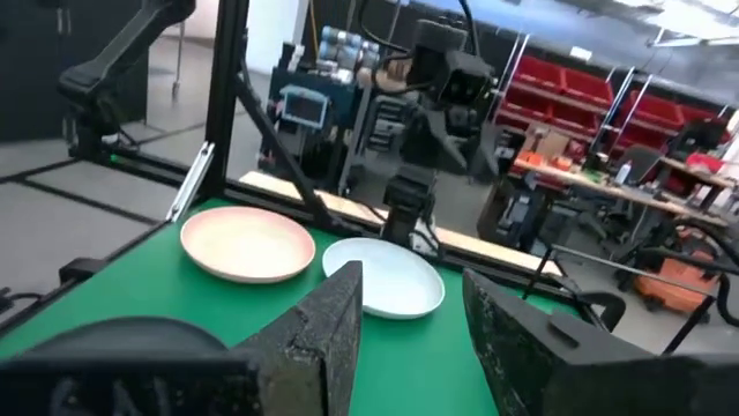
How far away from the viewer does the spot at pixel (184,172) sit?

0.710 metres

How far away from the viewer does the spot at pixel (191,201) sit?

0.623 metres

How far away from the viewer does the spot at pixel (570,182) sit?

2.660 metres

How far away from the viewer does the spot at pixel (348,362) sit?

0.081 metres

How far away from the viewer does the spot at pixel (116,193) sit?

2.148 metres

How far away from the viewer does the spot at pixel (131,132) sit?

2.909 metres

